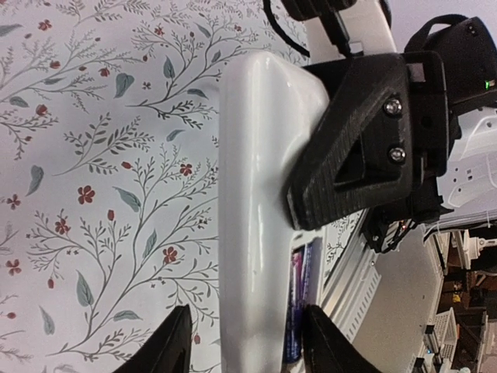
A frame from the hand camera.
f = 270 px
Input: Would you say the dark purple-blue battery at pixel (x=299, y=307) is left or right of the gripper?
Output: That's right.
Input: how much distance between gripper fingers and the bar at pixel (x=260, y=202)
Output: Estimated at 5.3 centimetres.
